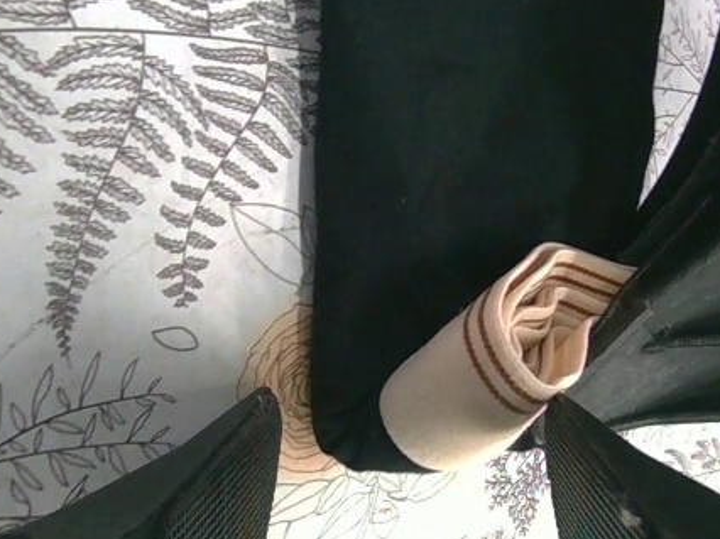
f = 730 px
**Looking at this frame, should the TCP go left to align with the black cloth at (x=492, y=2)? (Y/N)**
N.

